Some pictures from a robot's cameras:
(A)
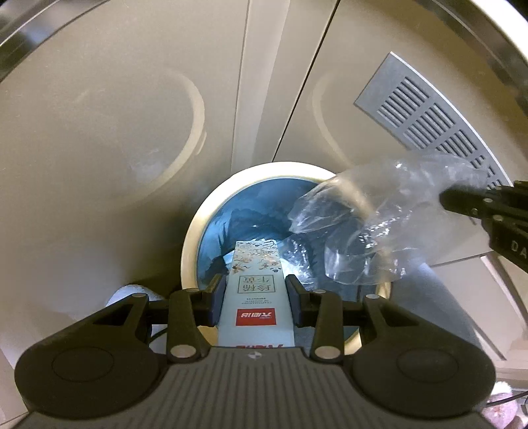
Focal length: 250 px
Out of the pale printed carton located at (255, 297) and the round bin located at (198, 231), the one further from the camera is the round bin.
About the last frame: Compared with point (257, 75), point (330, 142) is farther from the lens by 2.7 inches.
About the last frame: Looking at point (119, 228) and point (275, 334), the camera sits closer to point (275, 334).
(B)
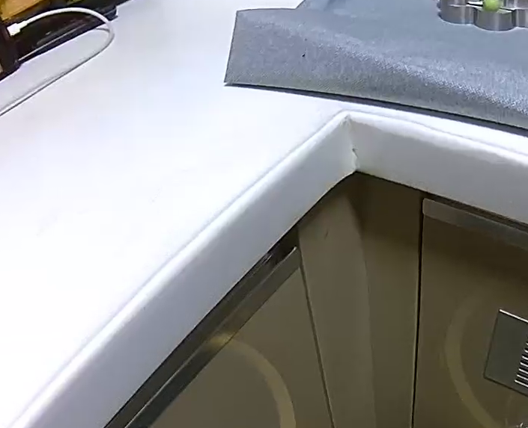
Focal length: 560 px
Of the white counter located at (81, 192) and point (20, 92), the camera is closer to the white counter located at (81, 192).
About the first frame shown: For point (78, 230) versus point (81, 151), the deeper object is point (78, 230).
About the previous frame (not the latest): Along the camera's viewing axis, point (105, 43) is 3.1 inches out.
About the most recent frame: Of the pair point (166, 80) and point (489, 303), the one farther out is point (166, 80).
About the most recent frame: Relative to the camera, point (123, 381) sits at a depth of 9.1 inches.
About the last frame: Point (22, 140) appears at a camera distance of 15.3 inches.
